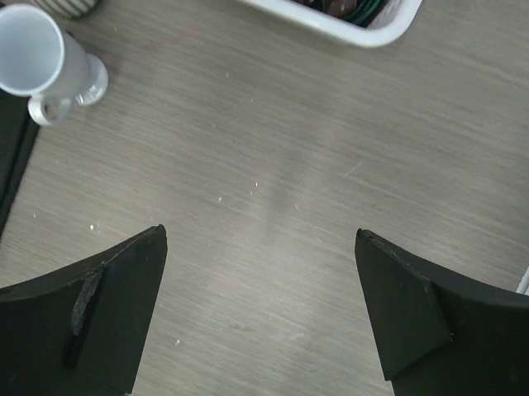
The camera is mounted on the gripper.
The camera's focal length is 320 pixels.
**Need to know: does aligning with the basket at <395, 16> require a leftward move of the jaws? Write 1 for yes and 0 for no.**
0

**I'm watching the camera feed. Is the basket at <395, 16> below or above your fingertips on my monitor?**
In the image, the basket at <395, 16> is above the fingertips.

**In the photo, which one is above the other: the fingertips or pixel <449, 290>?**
The fingertips appear above pixel <449, 290> in the photo.

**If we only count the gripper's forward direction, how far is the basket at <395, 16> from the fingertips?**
Along the gripper's pointing direction, the basket at <395, 16> lies ahead of the fingertips by 216 millimetres.

